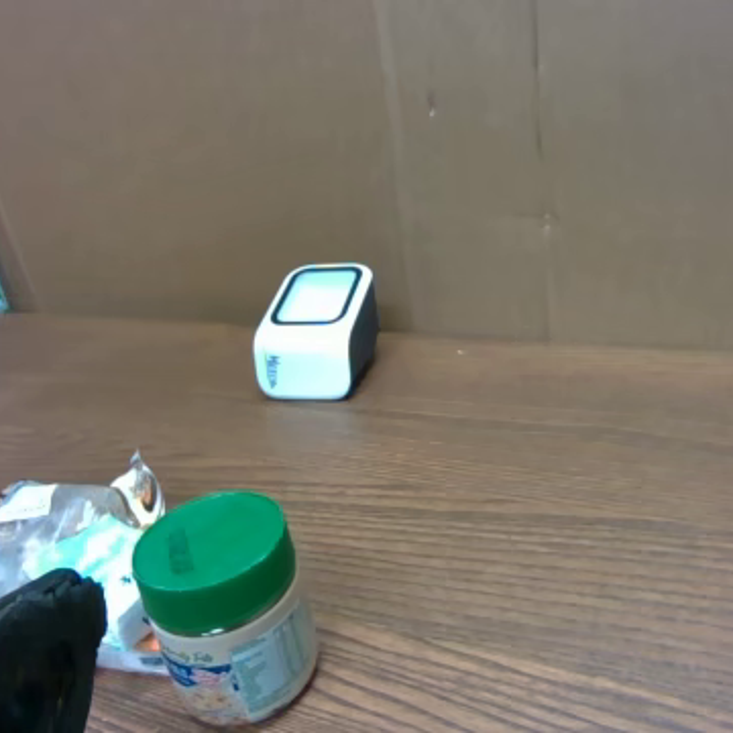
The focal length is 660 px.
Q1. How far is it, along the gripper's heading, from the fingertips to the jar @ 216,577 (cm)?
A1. 13.1 centimeters ahead.

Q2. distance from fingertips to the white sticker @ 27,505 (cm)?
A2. About 40.2 centimeters.

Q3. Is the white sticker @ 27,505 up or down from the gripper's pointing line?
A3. Go down.

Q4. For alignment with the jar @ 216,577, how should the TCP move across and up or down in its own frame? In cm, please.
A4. The gripper should go 9.0 centimeters left and 11.5 centimeters down.

